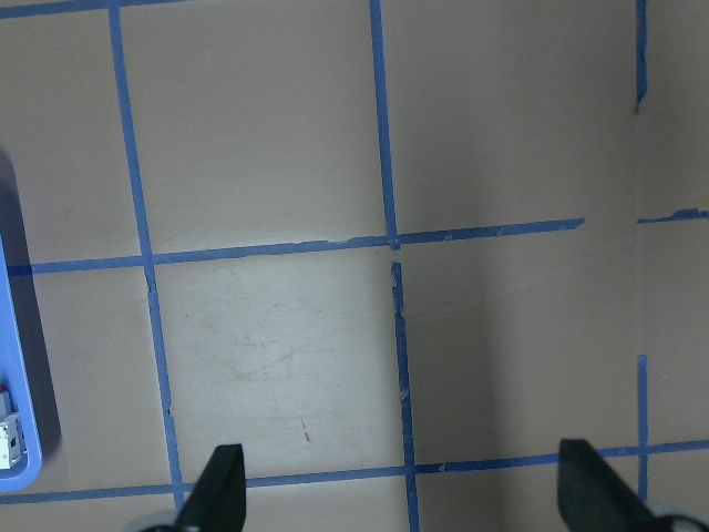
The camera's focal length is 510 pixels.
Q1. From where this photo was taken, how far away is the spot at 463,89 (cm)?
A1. about 48.2 cm

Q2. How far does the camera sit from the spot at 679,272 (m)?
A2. about 0.506 m

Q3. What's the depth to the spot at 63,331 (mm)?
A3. about 510 mm

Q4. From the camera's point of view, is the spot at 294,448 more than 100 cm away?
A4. no

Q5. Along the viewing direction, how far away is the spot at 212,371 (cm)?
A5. about 51.7 cm

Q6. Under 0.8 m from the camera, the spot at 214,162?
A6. yes

